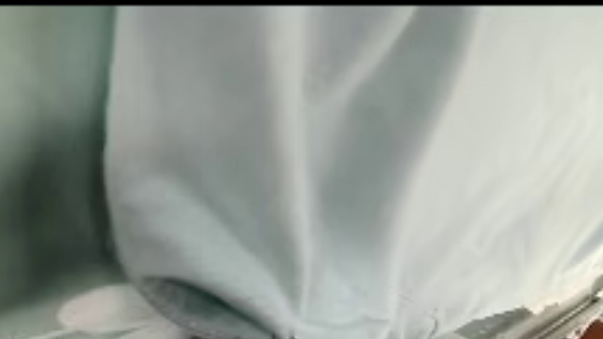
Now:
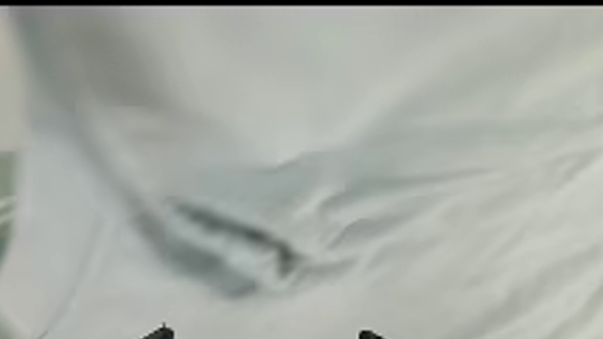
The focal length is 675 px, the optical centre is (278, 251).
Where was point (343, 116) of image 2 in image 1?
out of view
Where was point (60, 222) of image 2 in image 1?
out of view
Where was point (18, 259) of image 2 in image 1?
out of view
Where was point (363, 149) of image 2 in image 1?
out of view
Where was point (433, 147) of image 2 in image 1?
out of view
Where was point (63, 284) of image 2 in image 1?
out of view
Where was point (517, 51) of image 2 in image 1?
out of view
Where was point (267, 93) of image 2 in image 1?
out of view
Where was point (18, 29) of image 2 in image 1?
out of view
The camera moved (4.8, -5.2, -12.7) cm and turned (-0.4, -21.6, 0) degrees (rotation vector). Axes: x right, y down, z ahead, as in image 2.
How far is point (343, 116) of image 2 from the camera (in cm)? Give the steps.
In image 1: out of view, so can't triangulate
Estimated depth ≈ 22.8 cm
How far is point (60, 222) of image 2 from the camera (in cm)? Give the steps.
In image 1: out of view, so can't triangulate
Estimated depth ≈ 20.2 cm
